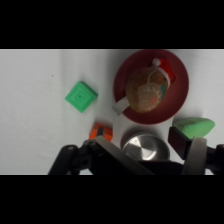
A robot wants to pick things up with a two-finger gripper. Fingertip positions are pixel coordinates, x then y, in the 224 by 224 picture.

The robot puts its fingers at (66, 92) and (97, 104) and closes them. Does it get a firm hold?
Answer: Yes

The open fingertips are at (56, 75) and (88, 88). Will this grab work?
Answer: No

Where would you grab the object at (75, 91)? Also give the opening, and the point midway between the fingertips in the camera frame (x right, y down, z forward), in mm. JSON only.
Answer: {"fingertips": [[71, 86], [94, 106]], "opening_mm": 79, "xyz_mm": [-78, -46, 326]}

